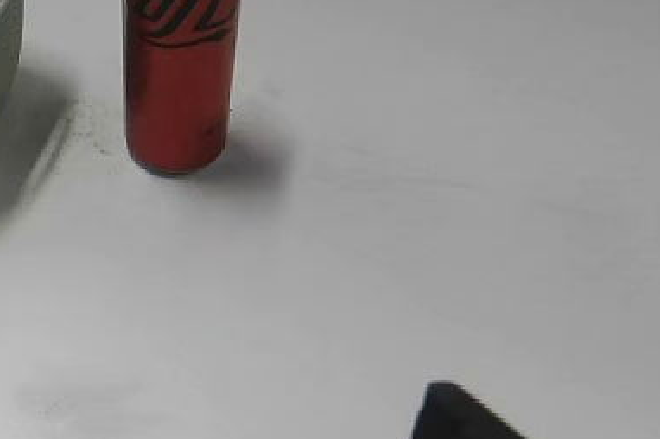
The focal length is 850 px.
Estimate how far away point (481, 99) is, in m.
0.50
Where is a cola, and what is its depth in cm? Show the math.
Position in the image: (184, 35)
Edge pixels: (123, 37), (235, 37)
Size in the image = 235 - 123 = 112 px
Real size ≈ 5.2 cm
Depth = focal length · real size / size in the image = 850 · 5.2 / 112 = 39.5 cm
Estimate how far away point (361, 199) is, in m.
0.44
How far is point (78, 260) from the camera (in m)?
0.40
